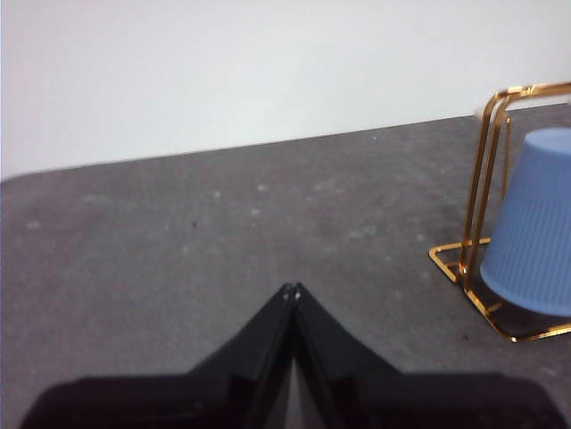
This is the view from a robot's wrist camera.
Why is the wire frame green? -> It's gold, not green.
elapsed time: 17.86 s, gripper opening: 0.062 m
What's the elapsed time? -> The elapsed time is 17.86 s.
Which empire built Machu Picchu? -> The Inca Empire
Roughly how far is the spot at 274,129 from the spot at 447,307 in the actual scene? Tell me briefly. -> Best guess: 49.0 cm.
Checking: how far is the spot at 161,189 from the spot at 421,317? Tell me briefly. -> ~41.3 cm
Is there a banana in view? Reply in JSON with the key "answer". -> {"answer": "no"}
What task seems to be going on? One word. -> Racking
